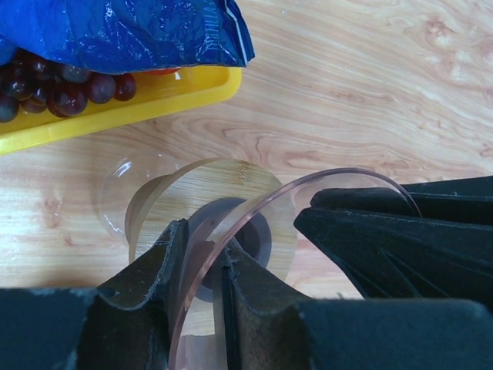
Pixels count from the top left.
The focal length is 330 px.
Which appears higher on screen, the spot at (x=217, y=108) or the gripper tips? the spot at (x=217, y=108)
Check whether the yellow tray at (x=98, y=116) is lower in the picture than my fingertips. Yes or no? no
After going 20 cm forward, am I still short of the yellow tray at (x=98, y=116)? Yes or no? no
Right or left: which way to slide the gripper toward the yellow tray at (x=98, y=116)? left
